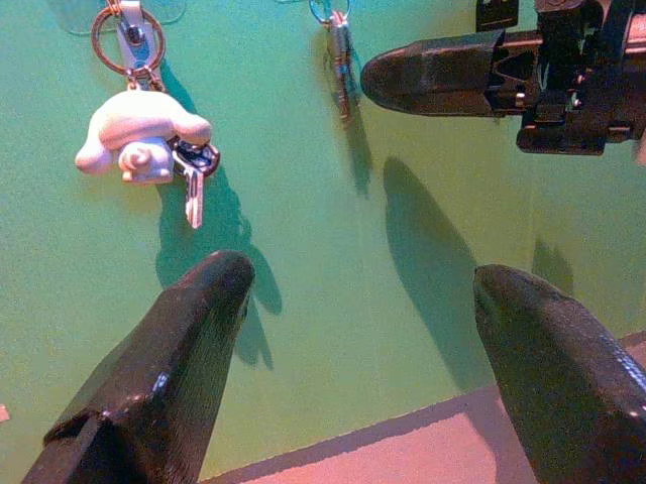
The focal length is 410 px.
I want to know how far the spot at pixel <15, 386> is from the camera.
214 mm
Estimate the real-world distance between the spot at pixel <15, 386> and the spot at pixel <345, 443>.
212 mm
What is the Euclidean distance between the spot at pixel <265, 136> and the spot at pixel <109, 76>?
70 mm
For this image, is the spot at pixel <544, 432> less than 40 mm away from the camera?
no
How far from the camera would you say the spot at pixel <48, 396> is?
221 mm
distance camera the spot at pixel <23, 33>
160 mm
